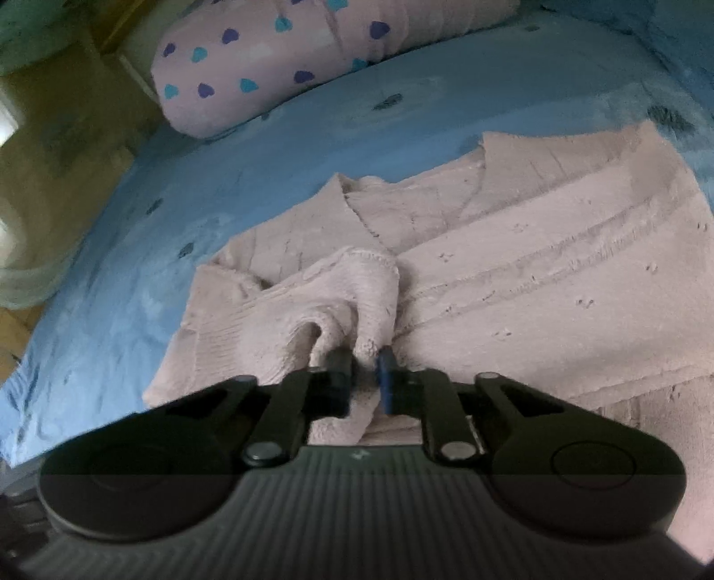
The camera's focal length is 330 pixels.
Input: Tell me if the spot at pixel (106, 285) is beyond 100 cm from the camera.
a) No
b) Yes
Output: a
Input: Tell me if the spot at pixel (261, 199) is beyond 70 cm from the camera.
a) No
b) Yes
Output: a
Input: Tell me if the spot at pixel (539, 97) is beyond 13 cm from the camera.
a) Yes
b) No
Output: a
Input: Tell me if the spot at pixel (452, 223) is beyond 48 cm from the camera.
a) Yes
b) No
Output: b
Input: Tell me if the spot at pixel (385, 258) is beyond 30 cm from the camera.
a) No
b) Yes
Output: a
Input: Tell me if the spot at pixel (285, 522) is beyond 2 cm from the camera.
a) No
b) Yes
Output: b
